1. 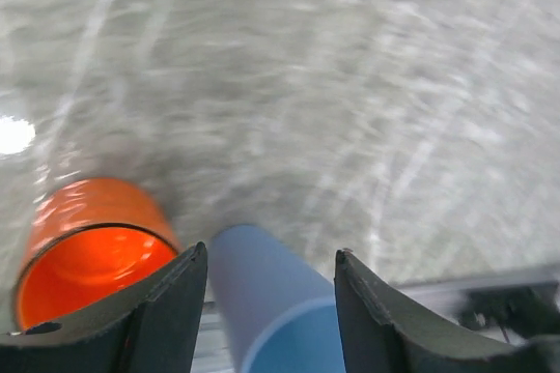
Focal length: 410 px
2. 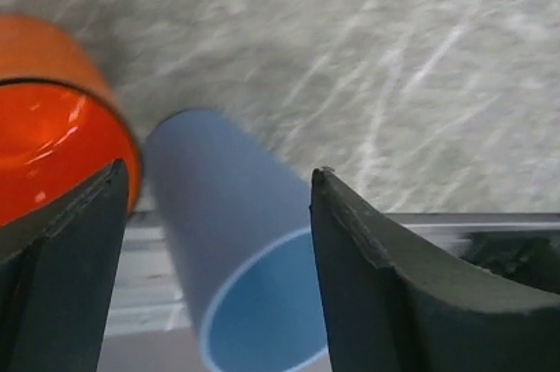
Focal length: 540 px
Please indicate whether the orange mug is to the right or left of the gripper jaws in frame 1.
left
